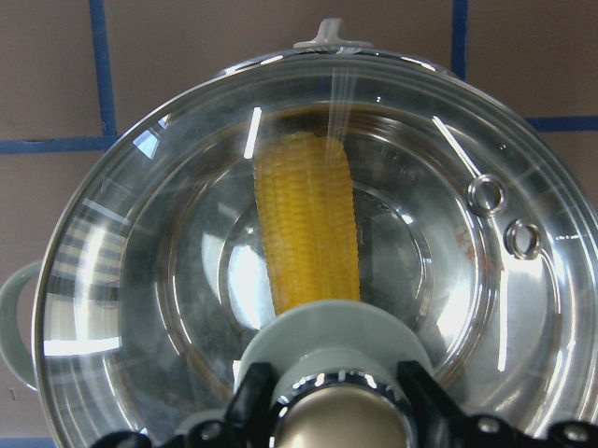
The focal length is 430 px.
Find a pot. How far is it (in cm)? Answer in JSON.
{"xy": [476, 226], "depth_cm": 22.0}
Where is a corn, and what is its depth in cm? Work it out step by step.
Location: (304, 191)
Opposite edges: (262, 227), (353, 212)
Apparent span = sqrt((353 - 262)**2 + (227 - 212)**2) = 92 px
Actual span ~ 4.8 cm
Depth = focal length * actual span / apparent span = 430 * 4.8 / 92 = 22.4 cm
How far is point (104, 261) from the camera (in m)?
0.185
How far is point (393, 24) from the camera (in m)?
0.283
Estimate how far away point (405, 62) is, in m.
0.166
